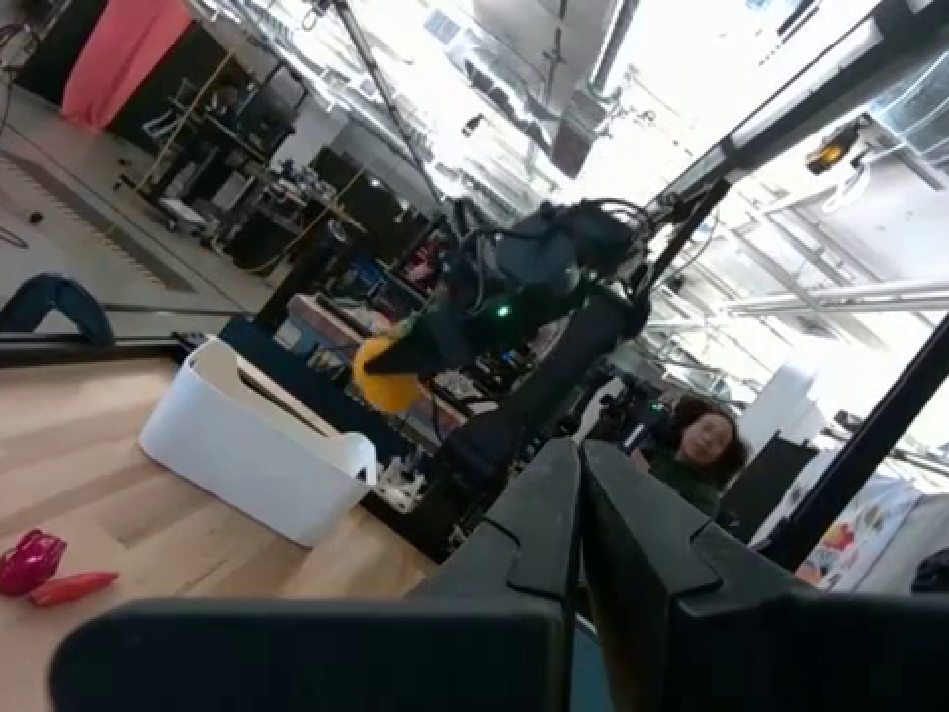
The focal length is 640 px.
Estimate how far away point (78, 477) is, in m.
0.44
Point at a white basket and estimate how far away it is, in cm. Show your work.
Location: (287, 473)
Opposite edges: (171, 389), (348, 508)
Span in pixels = √((348 − 171)² + (508 − 389)²) = 213 px
Actual span ≈ 17.7 cm
Distance from the camera = focal length × actual span ÷ span in pixels = 640 × 17.7 ÷ 213 = 53.2 cm
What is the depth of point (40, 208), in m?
3.44
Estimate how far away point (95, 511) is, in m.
0.43
